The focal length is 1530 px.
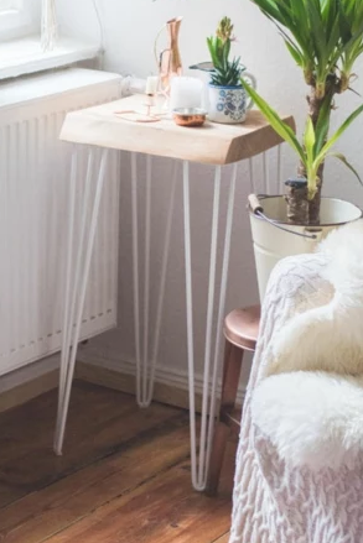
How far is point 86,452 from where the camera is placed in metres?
3.59

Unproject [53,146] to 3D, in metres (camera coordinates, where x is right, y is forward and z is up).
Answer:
(-0.30, 3.59, 0.29)

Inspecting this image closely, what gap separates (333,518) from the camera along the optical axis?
2748mm

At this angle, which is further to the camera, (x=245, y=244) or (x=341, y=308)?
(x=245, y=244)

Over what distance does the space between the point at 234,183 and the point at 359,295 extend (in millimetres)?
557

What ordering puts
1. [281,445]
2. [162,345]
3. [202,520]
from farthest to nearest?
1. [162,345]
2. [202,520]
3. [281,445]

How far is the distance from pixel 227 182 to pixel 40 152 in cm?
48

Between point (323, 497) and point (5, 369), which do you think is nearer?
point (323, 497)

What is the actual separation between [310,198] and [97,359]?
109cm

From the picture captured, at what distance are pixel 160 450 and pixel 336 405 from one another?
3.17 feet

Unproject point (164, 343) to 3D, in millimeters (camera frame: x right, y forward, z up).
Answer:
(-45, 3929, -181)

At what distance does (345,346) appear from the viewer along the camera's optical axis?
2.89 meters

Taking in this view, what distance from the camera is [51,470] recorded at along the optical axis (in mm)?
3478

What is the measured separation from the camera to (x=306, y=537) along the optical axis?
2.85m

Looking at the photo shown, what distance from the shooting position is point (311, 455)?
271 centimetres

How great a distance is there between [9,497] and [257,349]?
2.26 ft

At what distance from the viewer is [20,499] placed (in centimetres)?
333

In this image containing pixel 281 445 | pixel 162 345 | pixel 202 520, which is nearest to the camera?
pixel 281 445

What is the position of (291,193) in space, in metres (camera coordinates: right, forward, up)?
(0.23, 3.18, 0.16)

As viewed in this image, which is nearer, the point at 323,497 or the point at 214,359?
the point at 323,497

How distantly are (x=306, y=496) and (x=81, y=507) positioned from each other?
2.18ft

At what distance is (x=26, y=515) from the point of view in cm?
325

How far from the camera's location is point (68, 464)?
3516 millimetres
